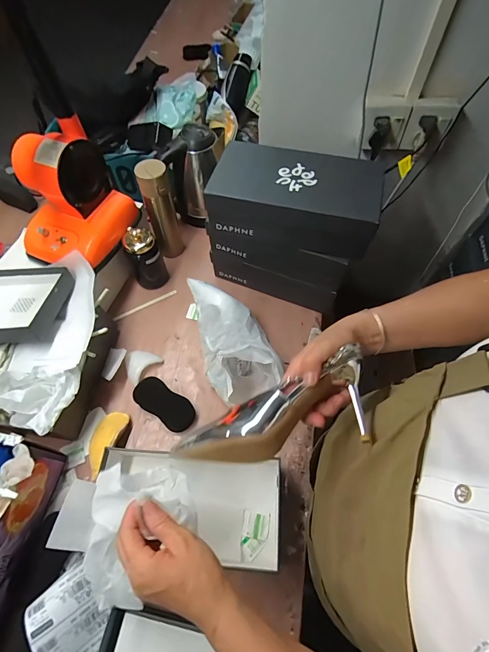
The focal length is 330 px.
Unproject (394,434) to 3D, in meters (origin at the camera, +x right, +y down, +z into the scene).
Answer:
(0.139, 0.100, 0.307)

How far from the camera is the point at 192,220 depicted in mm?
897

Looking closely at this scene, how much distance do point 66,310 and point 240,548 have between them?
54.2cm

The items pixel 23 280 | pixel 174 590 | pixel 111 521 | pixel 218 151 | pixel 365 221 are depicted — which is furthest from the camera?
pixel 218 151

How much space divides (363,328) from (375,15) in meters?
0.578

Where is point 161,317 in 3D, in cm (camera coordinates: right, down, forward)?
(-19.9, -2.1, 79.1)

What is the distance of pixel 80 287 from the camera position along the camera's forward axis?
66.3 cm

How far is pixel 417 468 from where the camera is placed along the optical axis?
0.259m

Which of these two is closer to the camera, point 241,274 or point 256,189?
point 256,189

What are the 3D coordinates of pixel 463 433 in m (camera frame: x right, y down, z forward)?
(0.160, 0.079, 0.243)

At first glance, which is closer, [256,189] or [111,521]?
[111,521]

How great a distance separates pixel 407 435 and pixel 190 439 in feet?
0.716

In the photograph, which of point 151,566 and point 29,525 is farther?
point 29,525

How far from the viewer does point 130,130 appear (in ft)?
2.849

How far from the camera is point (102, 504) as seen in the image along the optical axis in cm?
37.6

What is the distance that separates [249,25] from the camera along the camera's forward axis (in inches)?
35.39

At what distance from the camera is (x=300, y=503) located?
58.6 cm

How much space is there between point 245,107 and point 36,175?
2.099 feet

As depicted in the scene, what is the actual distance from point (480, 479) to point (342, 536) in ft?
0.608

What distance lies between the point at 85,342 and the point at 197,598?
0.451 meters

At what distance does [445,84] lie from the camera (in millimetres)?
696

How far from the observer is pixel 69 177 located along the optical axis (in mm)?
608

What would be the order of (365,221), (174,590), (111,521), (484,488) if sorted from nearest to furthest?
(484,488)
(174,590)
(111,521)
(365,221)
